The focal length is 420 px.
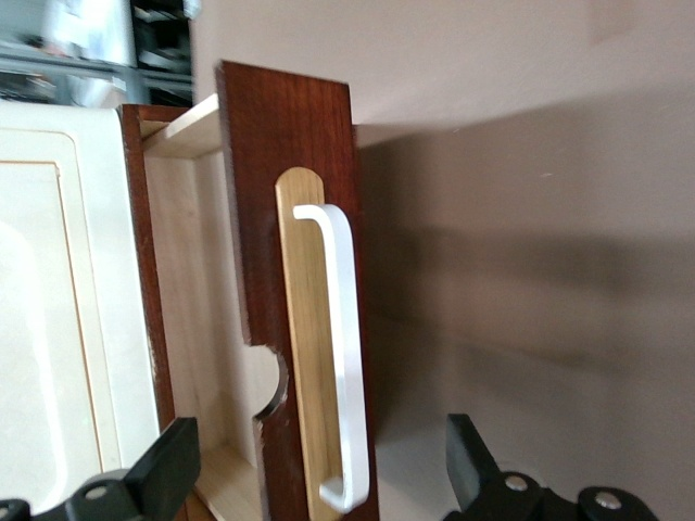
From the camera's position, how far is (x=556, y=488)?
28.9 cm

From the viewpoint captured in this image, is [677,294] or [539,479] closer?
[677,294]

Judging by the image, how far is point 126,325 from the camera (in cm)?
30.5

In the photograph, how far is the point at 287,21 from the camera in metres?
0.479

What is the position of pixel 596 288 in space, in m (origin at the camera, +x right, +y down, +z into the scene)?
(0.149, 0.013, 0.254)

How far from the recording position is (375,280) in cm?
41.9

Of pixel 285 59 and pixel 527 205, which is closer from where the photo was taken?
pixel 527 205

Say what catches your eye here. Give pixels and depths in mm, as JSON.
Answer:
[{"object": "handle", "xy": [344, 359], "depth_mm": 214}]

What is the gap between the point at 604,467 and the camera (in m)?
0.262

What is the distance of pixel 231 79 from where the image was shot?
200 mm

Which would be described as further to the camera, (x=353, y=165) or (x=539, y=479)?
(x=539, y=479)

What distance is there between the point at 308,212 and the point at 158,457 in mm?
130

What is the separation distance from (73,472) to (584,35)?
1.418 ft

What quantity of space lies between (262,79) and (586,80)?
18.4cm

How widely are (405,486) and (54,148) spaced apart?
1.364 ft

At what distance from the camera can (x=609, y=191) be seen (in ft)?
0.788

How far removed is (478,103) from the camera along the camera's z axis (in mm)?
300

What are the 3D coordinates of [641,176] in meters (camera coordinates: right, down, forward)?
(0.157, -0.049, 0.226)
